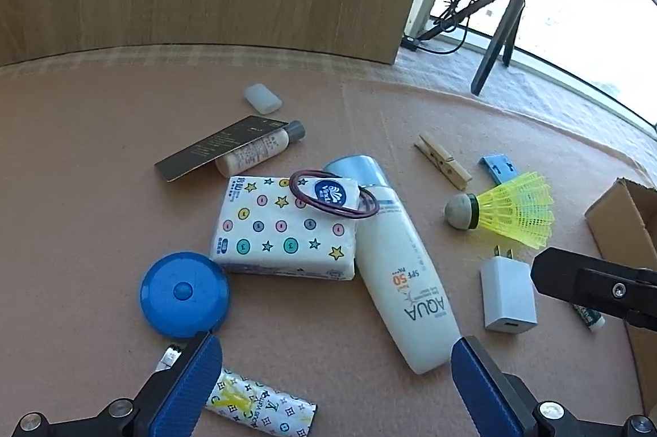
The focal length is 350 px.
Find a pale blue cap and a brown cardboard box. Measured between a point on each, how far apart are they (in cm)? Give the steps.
Pale blue cap: at (364, 169), depth ≈ 22.6 cm
Brown cardboard box: at (636, 226), depth ≈ 24.0 cm
Gap in the image plane ≈ 26.7 cm
Depth gap = 24.0 - 22.6 = 1.4 cm
Total distance = √(gap in the image plane² + depth gap²) = √(26.7² + 1.4²) = 26.7 cm
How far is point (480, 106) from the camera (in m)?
0.368
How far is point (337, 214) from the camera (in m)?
0.178
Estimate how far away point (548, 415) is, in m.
0.065
